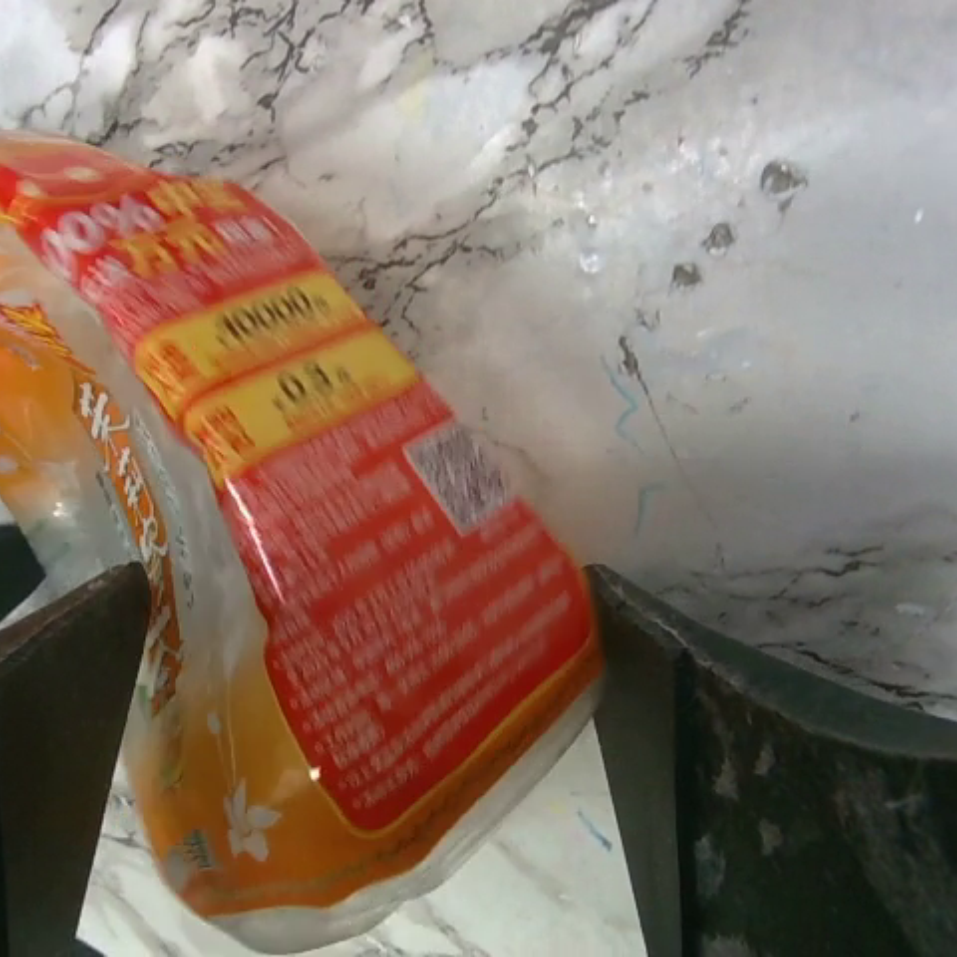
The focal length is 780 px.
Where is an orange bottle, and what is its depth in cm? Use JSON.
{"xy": [375, 662], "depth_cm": 10.4}
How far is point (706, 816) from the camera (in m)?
0.09
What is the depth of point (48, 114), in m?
0.21
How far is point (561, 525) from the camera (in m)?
0.15
